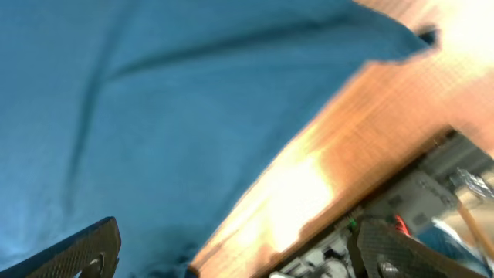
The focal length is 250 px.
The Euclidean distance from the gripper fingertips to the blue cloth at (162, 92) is 23.6 cm.
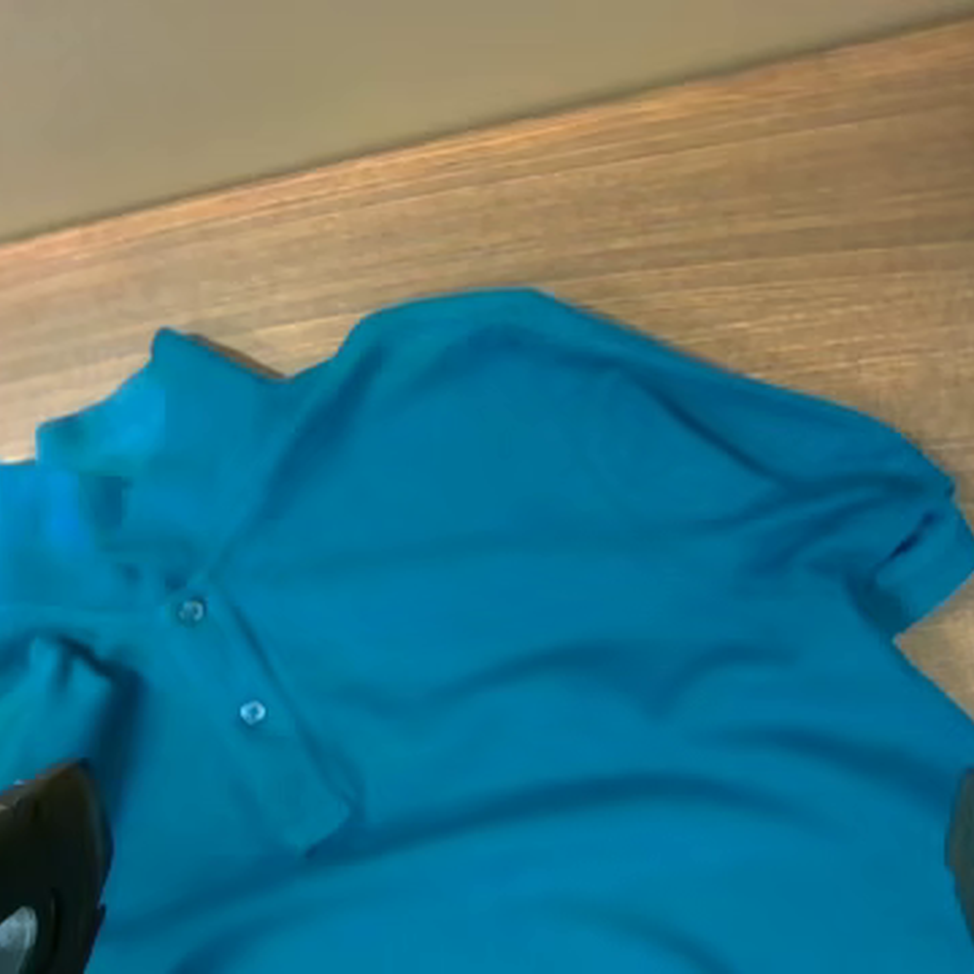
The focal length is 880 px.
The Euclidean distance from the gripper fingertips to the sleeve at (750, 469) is 29.7 cm.
